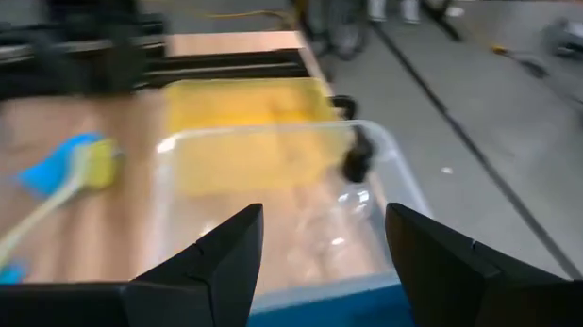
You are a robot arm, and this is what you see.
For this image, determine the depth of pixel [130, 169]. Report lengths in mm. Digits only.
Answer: 459
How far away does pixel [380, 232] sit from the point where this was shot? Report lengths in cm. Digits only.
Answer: 44
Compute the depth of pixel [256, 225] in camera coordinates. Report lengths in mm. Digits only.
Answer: 90
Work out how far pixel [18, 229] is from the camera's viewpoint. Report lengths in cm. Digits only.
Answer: 35
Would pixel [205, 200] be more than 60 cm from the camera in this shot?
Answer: no
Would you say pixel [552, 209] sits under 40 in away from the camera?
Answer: no
